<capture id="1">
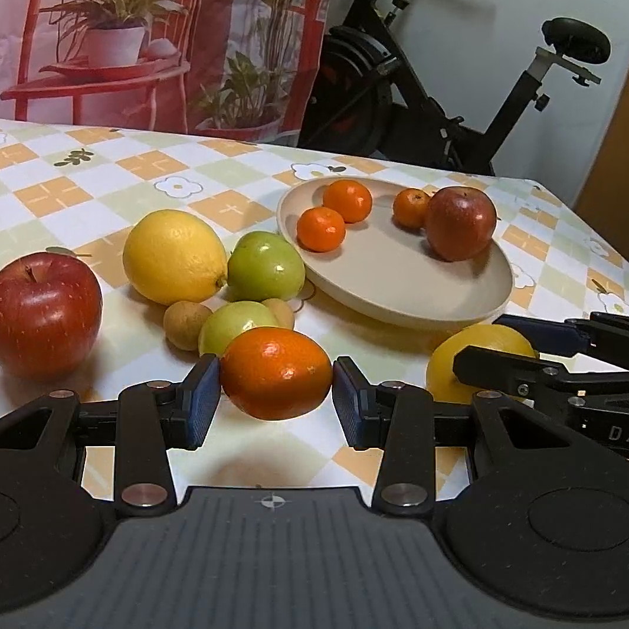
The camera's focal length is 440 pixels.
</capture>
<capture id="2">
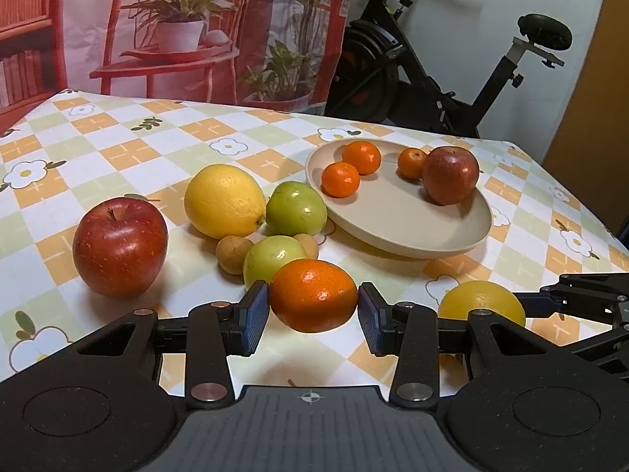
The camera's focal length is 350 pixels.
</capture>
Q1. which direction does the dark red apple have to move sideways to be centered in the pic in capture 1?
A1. Left

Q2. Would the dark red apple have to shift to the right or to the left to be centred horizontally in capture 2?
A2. Right

